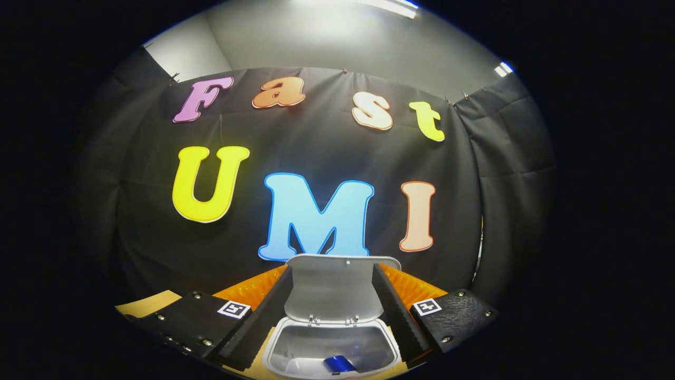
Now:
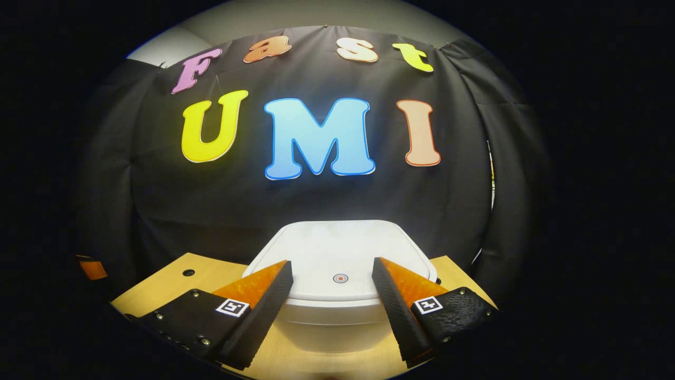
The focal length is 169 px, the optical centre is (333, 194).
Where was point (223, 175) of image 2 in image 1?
[214, 240]
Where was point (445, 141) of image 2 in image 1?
[441, 224]
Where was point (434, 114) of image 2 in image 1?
[436, 196]
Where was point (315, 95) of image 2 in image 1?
[320, 171]
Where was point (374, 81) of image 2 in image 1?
[384, 156]
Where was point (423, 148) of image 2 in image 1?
[418, 234]
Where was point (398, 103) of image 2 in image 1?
[403, 186]
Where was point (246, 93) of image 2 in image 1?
[247, 152]
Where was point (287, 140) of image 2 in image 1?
[285, 223]
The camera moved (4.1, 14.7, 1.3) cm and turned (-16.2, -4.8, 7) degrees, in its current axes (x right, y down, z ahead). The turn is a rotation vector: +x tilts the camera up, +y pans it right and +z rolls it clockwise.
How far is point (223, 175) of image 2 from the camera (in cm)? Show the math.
In image 1: (214, 240)
Lens distortion: too large to triangulate
Depth ≈ 45.6 cm
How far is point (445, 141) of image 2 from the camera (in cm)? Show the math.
In image 1: (441, 224)
Lens distortion: too large to triangulate
Depth ≈ 48.7 cm
